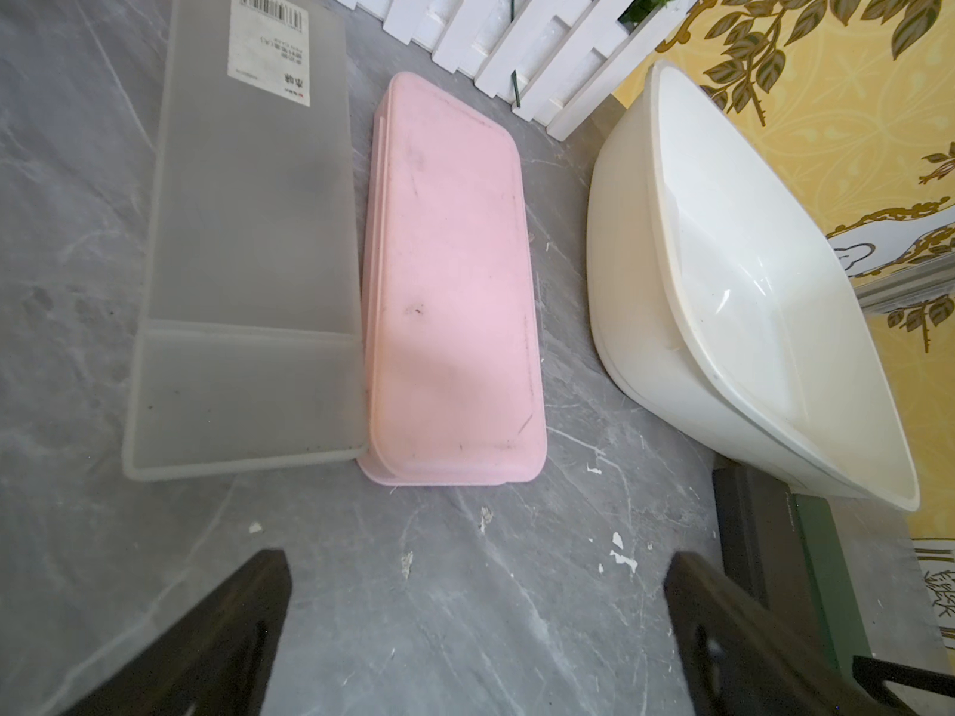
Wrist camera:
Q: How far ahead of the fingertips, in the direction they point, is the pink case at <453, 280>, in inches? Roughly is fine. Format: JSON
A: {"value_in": 5}
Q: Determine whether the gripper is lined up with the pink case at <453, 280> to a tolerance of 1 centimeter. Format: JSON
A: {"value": false}
